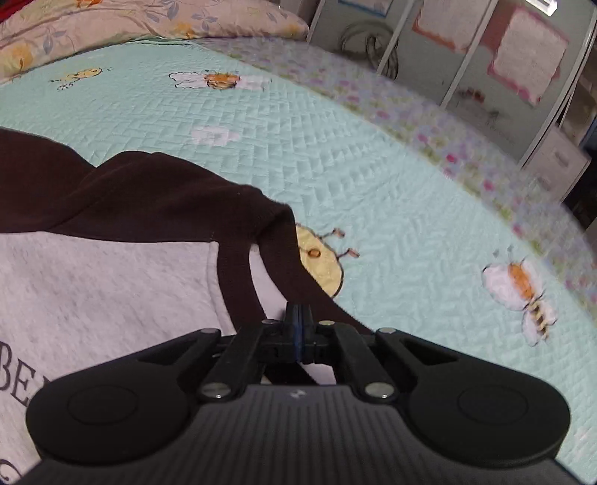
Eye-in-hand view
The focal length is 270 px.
Find the depth of the sweatshirt located at (93, 283). Give it in millimeters. Format: JSON
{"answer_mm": 140}
Compared with the surface at (436, 334), is the surface at (99, 298) closer to the camera? Format: JSON
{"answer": true}
What's the z-distance of the surface at (397, 75) from the camera (millimeters)? Format: JSON
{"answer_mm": 1656}
Camera distance of the surface at (422, 101) (millimeters)? Format: JSON
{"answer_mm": 907}
Report the depth value at the surface at (534, 296). Give it in millimeters. Format: JSON
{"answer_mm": 286}
Find the depth of the surface at (325, 117). Give it in millimeters. Format: JSON
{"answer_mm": 432}
Could you tell me how far apart the sweatshirt located at (93, 283) and the surface at (99, 298) really are (millimeters)? Format: JSON
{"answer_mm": 12}
